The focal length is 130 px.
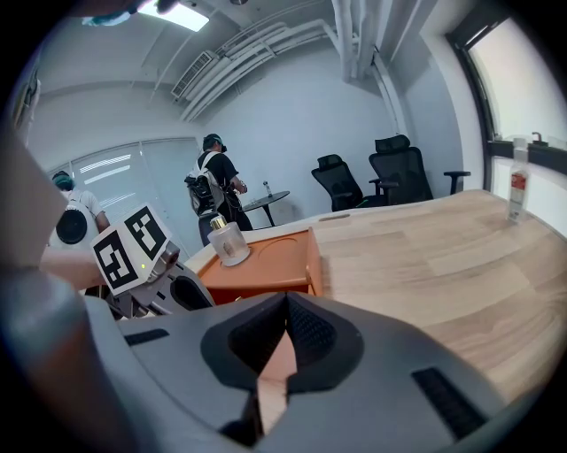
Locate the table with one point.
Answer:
(269, 199)

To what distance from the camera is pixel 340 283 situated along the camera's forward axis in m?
0.218

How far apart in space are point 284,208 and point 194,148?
203.3cm

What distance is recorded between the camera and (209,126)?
2.031 metres

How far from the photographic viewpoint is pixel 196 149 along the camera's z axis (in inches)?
79.14

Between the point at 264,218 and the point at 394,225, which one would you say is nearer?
the point at 394,225

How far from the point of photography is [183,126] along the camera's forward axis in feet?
5.662

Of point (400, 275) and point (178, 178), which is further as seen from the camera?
point (178, 178)

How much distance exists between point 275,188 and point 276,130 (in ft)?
3.015

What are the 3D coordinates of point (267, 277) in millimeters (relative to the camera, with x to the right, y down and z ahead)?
(-29, 78, 197)

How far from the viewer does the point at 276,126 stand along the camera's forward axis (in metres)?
1.722

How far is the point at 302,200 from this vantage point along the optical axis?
6.960 feet

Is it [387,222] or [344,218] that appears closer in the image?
[387,222]

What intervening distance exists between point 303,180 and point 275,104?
1253 millimetres

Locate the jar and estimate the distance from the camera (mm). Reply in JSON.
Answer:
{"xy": [229, 241], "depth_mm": 252}

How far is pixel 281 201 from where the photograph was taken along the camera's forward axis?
2256 mm

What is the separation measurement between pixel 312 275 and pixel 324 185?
1.439m

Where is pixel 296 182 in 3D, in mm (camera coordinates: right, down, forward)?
(158, -681, 2023)

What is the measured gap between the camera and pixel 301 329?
0.082 metres
